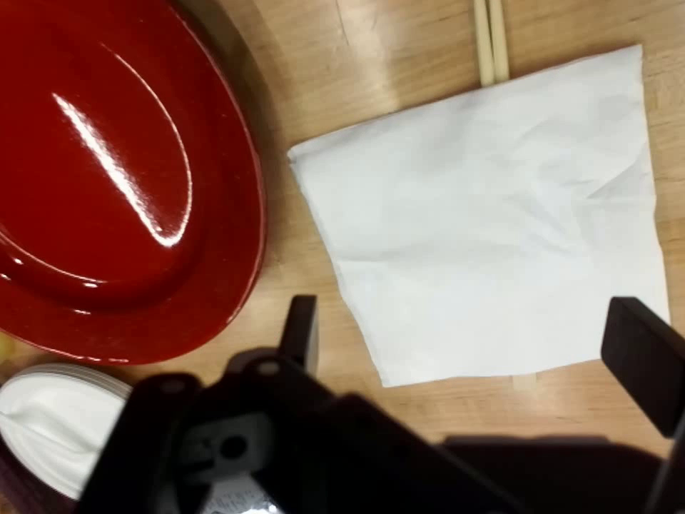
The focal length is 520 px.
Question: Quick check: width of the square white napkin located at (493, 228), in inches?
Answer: Looks like 6.6in.

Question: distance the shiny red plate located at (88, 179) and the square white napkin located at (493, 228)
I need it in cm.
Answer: approx 23.9cm

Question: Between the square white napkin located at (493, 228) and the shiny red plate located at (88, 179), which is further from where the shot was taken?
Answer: Looks like the shiny red plate.

